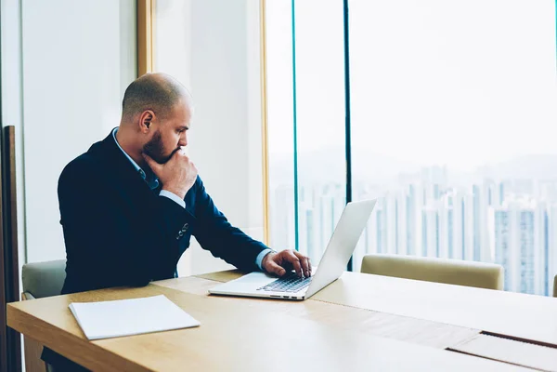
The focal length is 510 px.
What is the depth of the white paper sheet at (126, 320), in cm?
117.9
